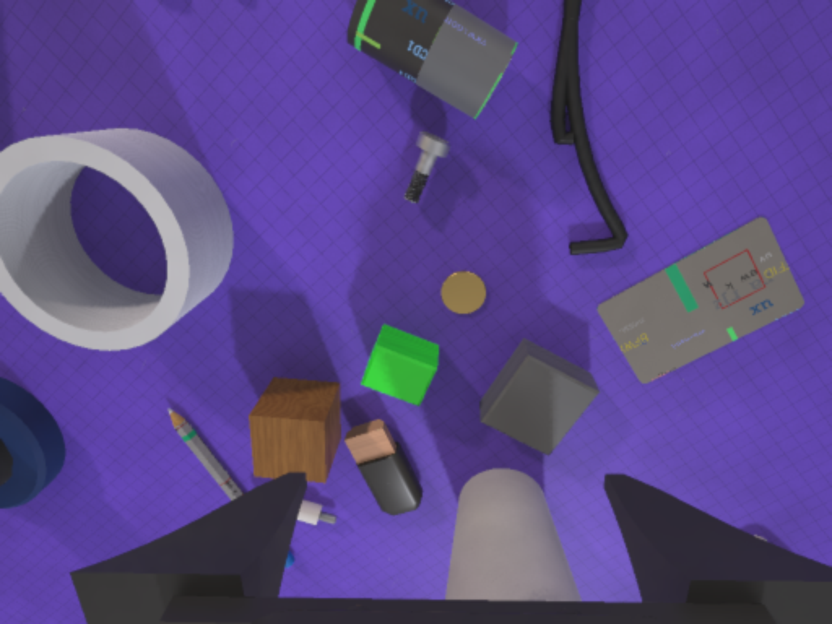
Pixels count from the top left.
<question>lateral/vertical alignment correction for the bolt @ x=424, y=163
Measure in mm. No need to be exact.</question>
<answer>11 mm left; 66 mm up</answer>
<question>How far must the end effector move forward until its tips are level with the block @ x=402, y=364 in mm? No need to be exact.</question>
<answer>121 mm</answer>
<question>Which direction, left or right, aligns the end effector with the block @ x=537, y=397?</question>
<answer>right</answer>
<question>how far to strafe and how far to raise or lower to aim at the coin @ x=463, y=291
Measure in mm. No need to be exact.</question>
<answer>10 mm right; 1 mm up</answer>
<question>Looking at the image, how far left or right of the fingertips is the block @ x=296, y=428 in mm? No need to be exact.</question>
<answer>74 mm left</answer>
